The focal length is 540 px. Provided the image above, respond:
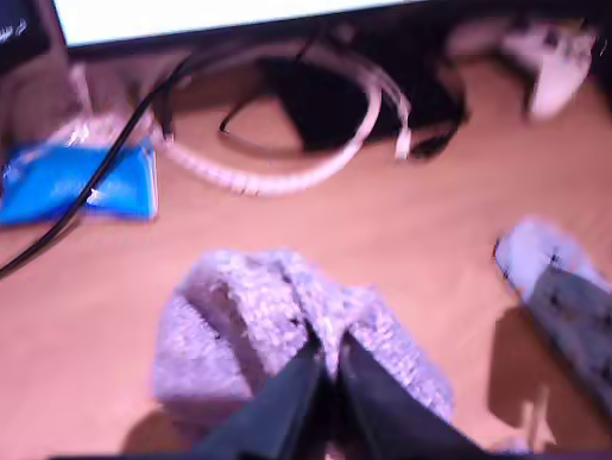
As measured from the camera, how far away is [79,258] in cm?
40.9

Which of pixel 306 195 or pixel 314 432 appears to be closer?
pixel 314 432

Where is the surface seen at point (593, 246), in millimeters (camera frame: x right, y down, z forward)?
(246, 14, 460)

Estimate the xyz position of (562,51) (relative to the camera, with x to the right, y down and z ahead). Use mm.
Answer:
(266, -185, 557)

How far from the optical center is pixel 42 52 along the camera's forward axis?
36.5 cm

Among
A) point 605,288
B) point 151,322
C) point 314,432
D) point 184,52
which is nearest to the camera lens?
point 314,432

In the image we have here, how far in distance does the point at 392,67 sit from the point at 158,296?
348mm

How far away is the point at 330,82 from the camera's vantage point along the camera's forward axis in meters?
0.55

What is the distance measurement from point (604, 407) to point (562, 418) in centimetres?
3.2

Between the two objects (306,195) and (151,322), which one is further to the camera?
(306,195)

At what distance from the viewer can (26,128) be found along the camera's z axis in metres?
0.46

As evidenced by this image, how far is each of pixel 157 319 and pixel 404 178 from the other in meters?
0.25

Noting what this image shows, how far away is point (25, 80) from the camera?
47.8 centimetres

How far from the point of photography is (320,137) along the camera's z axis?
502mm

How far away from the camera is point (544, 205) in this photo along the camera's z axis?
1.592ft

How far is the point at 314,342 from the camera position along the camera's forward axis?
4.88 inches

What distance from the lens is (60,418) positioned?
33.7 centimetres

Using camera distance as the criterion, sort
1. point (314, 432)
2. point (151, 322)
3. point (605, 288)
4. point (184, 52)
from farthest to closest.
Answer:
point (184, 52) → point (605, 288) → point (151, 322) → point (314, 432)

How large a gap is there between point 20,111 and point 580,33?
582 mm

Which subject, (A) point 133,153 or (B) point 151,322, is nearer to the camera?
(B) point 151,322

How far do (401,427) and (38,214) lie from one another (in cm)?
38.6

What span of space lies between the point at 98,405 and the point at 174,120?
0.27 metres

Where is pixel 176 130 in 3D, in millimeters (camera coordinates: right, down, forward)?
(-121, -93, 504)
